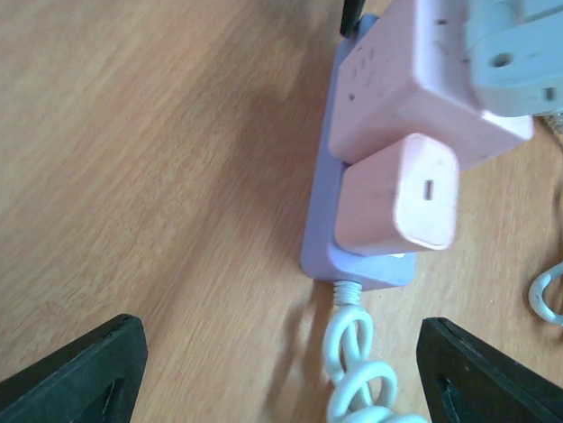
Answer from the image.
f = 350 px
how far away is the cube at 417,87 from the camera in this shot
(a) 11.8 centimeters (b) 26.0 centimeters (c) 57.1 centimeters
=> a
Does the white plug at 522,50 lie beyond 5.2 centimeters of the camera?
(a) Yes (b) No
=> a
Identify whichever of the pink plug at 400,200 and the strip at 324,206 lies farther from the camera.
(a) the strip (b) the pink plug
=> a
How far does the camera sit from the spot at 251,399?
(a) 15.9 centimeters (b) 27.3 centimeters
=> a
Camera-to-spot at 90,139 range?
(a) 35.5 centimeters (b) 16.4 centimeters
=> b
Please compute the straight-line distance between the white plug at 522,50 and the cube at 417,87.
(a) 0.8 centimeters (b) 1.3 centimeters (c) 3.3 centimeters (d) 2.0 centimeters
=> c
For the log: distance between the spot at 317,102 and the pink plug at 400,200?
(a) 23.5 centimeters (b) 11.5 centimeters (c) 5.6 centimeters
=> b
